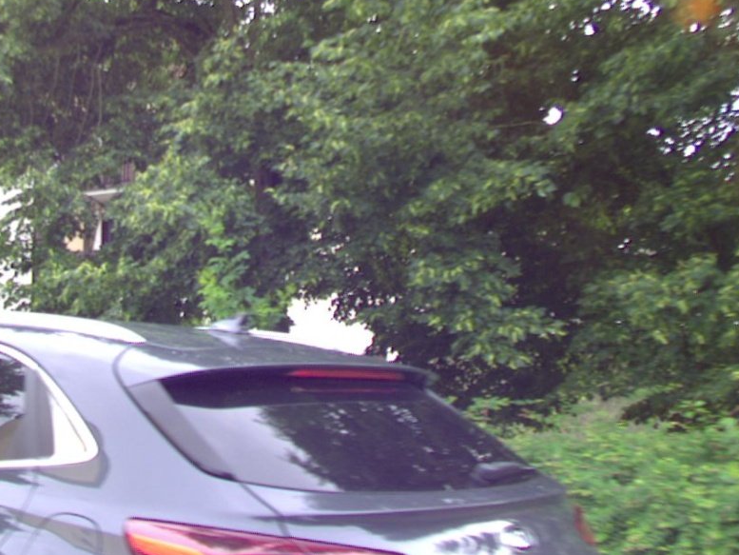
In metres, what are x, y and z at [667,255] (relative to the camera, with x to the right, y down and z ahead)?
(1.96, -0.14, 7.03)

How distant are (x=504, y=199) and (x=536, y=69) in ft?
5.25

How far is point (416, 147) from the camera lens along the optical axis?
21.3 ft

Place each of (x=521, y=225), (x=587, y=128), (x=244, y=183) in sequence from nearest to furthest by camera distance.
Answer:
(x=587, y=128) < (x=244, y=183) < (x=521, y=225)

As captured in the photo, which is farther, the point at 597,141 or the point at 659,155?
the point at 659,155

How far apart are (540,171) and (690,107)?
88 centimetres

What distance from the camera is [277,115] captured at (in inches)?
293

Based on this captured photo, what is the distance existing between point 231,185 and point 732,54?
10.7ft

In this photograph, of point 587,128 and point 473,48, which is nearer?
point 473,48

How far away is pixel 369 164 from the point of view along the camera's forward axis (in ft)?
23.5

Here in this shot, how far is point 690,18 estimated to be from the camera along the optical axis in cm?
622

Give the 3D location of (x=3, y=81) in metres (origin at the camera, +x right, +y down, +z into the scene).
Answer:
(-3.04, -1.61, 7.52)

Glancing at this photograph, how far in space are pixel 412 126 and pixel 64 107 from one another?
6356mm

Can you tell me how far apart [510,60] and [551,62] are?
0.27 m

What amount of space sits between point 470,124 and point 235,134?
2090 mm

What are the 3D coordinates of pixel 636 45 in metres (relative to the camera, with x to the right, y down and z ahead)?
(1.57, -1.37, 6.23)

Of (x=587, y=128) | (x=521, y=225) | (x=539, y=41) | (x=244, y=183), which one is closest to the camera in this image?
(x=587, y=128)

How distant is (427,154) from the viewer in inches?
252

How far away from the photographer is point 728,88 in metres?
6.04

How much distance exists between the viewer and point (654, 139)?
23.4 feet

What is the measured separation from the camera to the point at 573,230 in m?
9.08

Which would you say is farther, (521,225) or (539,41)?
(521,225)

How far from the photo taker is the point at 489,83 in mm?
6874
